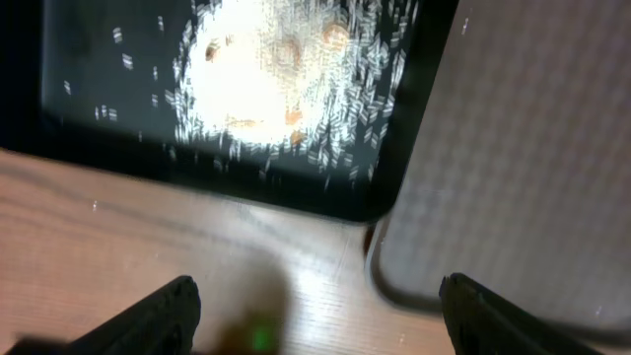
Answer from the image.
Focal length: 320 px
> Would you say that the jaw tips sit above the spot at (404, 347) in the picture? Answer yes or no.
Yes.
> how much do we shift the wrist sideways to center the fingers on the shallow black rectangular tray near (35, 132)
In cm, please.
19.9 centimetres left to line up with the shallow black rectangular tray near (35, 132).
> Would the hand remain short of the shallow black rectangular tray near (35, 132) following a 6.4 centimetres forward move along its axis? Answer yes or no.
Yes
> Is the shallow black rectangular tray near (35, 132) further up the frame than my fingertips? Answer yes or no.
Yes.
